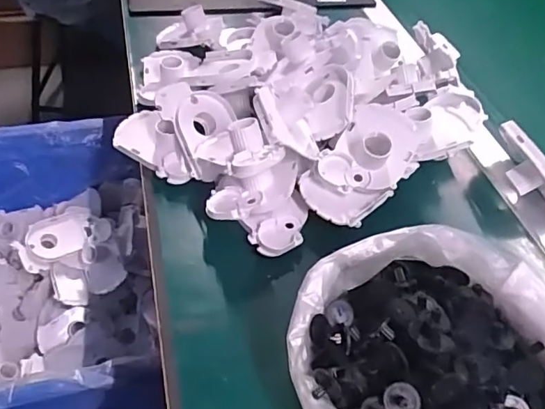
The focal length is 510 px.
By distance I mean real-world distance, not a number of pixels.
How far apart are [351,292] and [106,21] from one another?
0.86 metres

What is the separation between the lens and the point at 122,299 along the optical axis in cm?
77.0

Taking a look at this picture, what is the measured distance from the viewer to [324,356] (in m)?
0.33

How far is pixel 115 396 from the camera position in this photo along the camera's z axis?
0.54 metres

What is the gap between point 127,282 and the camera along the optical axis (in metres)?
0.75

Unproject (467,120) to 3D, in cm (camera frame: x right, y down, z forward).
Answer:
(19.5, -8.5, 52.2)

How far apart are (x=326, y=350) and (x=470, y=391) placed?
0.09 metres

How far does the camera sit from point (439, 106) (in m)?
0.55

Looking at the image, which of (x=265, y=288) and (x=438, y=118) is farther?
(x=438, y=118)

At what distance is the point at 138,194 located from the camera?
0.80 meters

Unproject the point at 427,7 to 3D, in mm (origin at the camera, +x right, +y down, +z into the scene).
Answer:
(451, -577, 1506)

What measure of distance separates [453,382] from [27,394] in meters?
0.40

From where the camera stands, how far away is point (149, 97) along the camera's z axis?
1.815 ft

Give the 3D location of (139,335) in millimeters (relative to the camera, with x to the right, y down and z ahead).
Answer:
(-192, 189, 729)

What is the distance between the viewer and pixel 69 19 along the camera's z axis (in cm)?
107.3

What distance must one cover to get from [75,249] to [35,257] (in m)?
0.06

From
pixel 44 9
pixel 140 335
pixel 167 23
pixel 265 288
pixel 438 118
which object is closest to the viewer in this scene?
pixel 265 288

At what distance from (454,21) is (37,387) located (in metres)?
1.46

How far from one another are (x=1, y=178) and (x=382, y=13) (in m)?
0.62

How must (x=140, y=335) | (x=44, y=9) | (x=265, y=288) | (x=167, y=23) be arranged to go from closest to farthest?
(x=265, y=288)
(x=167, y=23)
(x=140, y=335)
(x=44, y=9)

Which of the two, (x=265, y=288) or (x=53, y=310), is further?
(x=53, y=310)

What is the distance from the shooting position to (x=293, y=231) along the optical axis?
44.8 cm

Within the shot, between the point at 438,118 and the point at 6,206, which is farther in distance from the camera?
the point at 6,206
